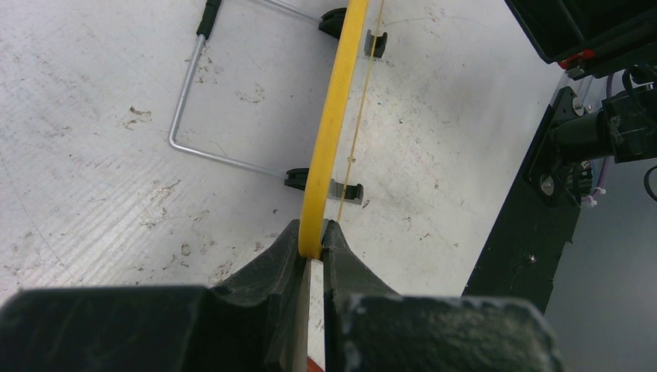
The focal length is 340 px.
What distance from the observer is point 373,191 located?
0.333 meters

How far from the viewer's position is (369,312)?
0.032 metres

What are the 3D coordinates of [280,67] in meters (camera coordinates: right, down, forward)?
(-0.042, -0.112, 0.303)

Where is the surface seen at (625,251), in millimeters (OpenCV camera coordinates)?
(484, 99, 536)

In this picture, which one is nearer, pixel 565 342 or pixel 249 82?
pixel 249 82

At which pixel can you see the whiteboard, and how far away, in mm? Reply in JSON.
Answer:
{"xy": [333, 116], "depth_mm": 88}

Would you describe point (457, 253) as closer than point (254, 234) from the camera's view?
No

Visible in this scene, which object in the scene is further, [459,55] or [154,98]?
[459,55]

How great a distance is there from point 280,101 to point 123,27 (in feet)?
0.426

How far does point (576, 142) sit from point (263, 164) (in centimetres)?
41.9

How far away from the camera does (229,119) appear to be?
0.277 meters

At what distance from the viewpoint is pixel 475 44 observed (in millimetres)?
430

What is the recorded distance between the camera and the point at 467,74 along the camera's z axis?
416mm

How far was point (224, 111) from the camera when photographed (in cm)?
27.6

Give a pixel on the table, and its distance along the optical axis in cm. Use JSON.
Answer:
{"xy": [93, 154], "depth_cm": 23.1}

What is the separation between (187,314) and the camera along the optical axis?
3.3 cm

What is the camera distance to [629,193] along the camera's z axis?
0.565 meters

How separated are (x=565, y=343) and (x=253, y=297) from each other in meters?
0.525

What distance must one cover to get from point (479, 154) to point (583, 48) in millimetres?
217
